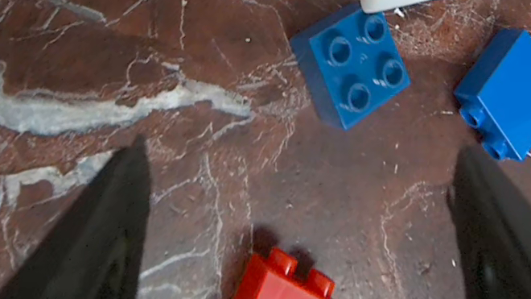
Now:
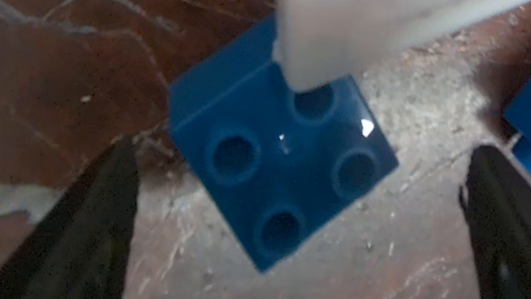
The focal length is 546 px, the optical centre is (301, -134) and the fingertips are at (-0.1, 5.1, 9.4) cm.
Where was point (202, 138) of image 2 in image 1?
[326, 42]
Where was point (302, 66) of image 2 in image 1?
out of view
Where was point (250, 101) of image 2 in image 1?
[347, 28]
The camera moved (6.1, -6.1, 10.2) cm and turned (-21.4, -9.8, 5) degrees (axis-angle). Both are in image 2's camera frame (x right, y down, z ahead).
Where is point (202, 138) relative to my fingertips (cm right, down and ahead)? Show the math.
Same point in image 1: (326, 42)
Lens distortion: small
With the camera's turn undone = (326, 42) rotated by (21.4, 9.8, -5) degrees = (425, -173)
Shift in y = -173 - 138 = -311 px
Pixels from centre = -173 - (-134) = -39 px
Depth = (focal length × move down - pixels from centre × move ahead) / shift = (546 × (-6.1) - (-39) × 10.2) / (-311) = (-3330.6 - (-397.8)) / (-311) = -2932.8 / (-311) = 9.4 cm
Right of the camera ≈ -1.7 cm
Down from the camera ≈ 4.4 cm
Offset = (right, down, depth) - fingertips = (-1.7, 4.4, 9.4) - (-0.1, 5.1, 9.4) = (-1.6, -0.7, 0.0) cm
Would the fingertips close on that exact spot? yes
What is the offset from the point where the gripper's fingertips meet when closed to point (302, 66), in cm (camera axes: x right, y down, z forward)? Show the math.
Same point in image 1: out of view, so can't triangulate
Estimated depth ≈ 7.7 cm
Right of the camera ≈ 0.0 cm
Down from the camera ≈ 2.6 cm
Offset = (right, down, depth) - fingertips = (0.0, 2.6, 7.7) - (-0.1, 5.1, 9.4) = (0.1, -2.5, -1.7) cm
Would the fingertips close on that exact spot? no
